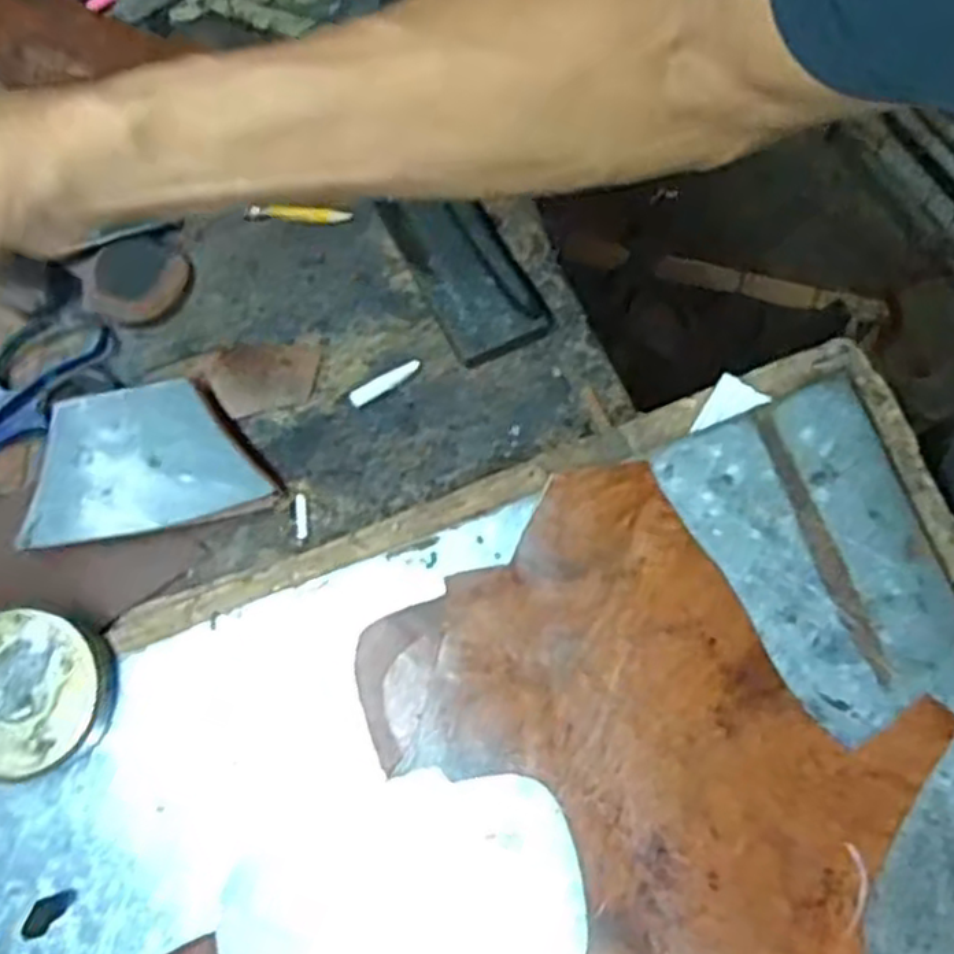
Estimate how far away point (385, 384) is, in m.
0.524
